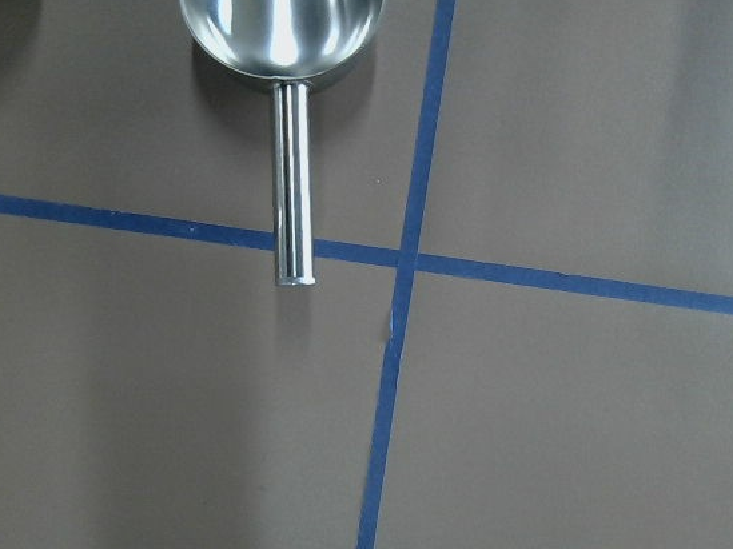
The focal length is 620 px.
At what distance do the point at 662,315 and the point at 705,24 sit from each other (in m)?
0.163

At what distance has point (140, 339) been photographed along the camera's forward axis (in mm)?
337

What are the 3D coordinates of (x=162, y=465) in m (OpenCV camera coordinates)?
(-0.114, 0.106, 0.341)

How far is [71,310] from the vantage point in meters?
0.335

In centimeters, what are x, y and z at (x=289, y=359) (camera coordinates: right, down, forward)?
(-4.3, 4.7, 34.2)

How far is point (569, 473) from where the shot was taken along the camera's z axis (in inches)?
13.84

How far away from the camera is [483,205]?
34.2cm

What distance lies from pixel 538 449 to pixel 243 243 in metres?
0.203

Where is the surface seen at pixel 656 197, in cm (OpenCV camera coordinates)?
(16.2, -4.3, 34.7)

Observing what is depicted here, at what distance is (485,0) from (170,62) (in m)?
0.172

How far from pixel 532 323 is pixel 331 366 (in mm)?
115

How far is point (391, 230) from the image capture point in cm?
34.0

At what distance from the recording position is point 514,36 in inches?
13.34

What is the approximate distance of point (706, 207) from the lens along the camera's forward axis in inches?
13.72

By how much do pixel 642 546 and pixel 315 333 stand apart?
0.750ft

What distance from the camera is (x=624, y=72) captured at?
13.49 inches

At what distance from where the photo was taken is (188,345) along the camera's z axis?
1.111 feet

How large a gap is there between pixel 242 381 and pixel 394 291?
98mm
